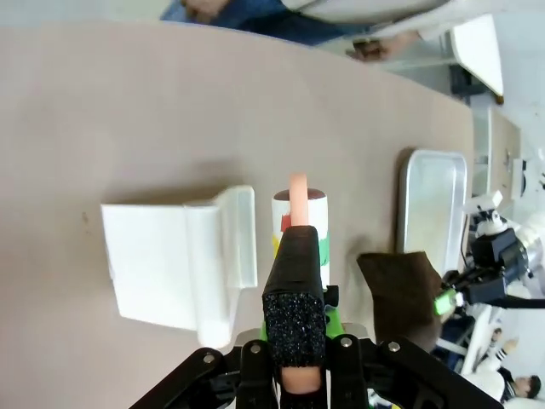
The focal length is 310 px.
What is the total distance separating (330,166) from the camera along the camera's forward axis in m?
0.388

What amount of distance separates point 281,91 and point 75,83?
21.2cm

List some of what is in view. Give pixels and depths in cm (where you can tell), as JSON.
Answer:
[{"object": "white folded stand", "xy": [174, 268], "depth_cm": 22.5}, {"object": "roller", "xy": [299, 224]}]

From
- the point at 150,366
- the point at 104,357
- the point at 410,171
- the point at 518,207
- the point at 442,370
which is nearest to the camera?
the point at 442,370

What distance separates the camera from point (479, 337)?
158.9 centimetres

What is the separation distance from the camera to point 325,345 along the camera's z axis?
0.101 meters

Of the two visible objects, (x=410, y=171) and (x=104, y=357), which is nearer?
(x=104, y=357)

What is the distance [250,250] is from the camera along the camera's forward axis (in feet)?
0.990

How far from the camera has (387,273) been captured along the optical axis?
0.399 metres

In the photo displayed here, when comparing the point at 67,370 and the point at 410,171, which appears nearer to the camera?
the point at 67,370

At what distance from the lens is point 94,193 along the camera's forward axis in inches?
8.97

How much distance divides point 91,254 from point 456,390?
26.7 centimetres

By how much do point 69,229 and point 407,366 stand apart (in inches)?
9.96

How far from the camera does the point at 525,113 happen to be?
228.4 cm

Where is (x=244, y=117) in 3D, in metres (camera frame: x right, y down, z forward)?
(-0.028, -0.093, 0.303)

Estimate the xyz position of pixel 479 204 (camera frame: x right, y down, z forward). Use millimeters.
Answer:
(316, -6, 397)

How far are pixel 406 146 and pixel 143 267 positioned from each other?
1.495ft

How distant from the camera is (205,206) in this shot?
0.199 metres
